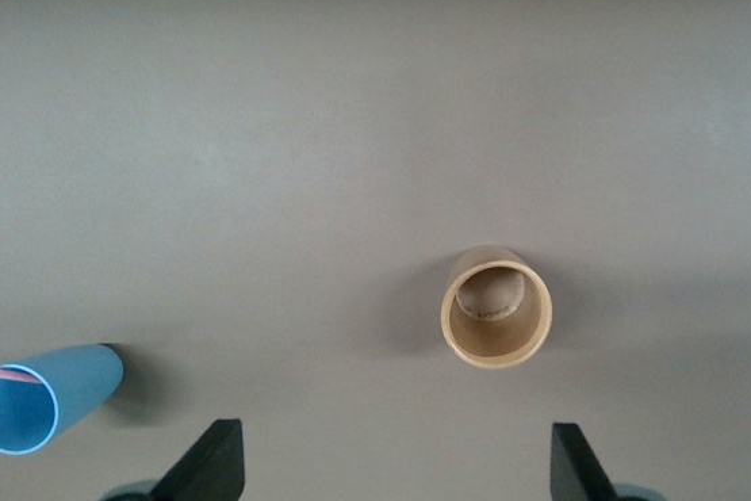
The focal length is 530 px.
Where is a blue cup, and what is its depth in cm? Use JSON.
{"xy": [56, 397], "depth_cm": 43.5}
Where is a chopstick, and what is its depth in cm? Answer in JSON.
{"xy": [12, 375], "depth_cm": 46.3}
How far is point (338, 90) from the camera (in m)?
0.496
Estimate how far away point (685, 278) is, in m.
0.496
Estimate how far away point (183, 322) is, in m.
0.526
